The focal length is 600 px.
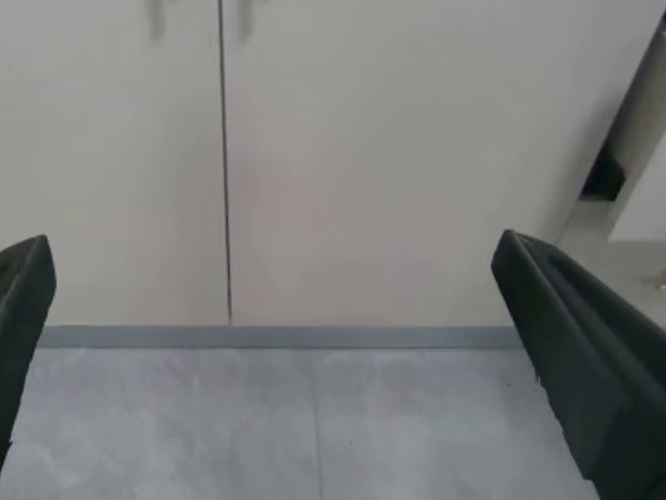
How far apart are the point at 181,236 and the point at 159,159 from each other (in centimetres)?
11.8

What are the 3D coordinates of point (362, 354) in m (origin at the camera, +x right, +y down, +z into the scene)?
(0.046, 0.175, 0.995)

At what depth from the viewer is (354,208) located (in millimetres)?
744

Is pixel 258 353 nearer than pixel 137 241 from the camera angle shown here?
No

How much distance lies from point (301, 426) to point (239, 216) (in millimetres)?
360

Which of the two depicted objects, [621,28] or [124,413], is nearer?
[621,28]

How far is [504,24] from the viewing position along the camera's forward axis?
612mm

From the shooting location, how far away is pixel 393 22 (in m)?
0.59

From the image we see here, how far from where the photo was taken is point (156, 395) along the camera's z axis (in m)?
0.90

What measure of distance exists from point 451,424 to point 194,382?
40.5cm

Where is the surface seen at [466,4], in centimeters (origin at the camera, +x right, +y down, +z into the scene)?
(12.3, -23.3, 59.3)

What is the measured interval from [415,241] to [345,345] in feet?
0.94

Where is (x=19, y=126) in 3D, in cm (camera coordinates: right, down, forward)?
(-34.1, -13.6, 60.0)

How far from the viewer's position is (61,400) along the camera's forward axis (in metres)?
0.86

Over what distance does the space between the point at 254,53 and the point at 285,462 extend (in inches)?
22.37

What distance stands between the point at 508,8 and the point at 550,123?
151 millimetres

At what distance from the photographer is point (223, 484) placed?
2.656 feet

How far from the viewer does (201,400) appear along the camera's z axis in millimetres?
898

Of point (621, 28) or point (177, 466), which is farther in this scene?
point (177, 466)

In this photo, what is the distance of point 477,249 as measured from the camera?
32.16 inches

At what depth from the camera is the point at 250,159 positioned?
673 millimetres
